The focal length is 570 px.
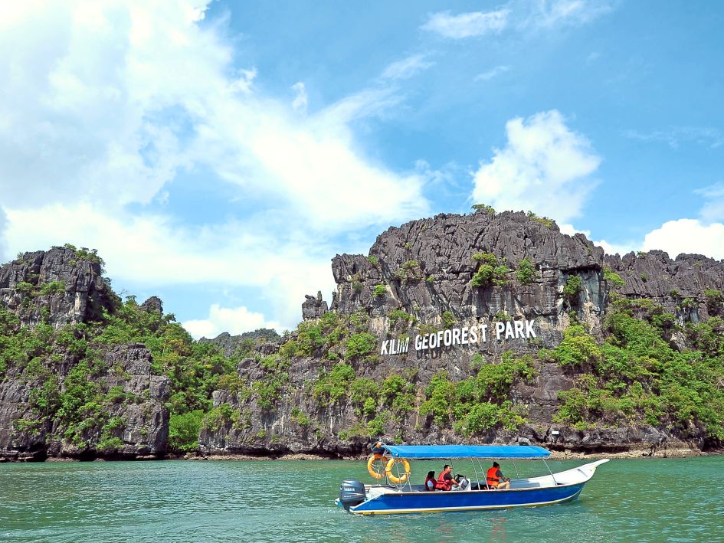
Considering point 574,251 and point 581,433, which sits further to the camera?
point 574,251

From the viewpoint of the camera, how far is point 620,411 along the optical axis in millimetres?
54775

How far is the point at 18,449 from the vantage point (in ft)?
216

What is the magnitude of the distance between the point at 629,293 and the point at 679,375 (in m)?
17.0

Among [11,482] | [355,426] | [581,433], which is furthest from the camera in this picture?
[355,426]

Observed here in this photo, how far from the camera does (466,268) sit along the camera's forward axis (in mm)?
72266

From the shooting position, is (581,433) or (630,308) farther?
(630,308)

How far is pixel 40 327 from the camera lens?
7888 cm

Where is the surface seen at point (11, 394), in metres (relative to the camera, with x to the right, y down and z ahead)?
(-42.40, 14.86, 68.91)

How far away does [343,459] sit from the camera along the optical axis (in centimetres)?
6542

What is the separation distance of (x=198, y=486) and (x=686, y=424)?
154ft

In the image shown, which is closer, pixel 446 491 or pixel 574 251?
pixel 446 491

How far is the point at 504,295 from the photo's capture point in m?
69.2

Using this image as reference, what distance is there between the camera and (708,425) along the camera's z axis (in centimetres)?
5596

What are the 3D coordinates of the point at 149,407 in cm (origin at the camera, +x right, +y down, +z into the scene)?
(-2616, 1674, 7026)

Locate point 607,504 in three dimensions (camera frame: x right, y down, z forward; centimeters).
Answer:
(1053, 1000, 2459)

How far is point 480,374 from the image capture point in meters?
62.9

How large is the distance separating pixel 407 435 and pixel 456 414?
20.2ft

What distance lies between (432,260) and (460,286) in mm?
5388

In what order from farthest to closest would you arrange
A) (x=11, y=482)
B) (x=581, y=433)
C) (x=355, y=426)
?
1. (x=355, y=426)
2. (x=581, y=433)
3. (x=11, y=482)

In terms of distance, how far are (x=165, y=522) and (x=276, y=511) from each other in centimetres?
467

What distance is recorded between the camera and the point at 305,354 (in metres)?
78.7

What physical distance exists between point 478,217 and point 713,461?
41.8 meters
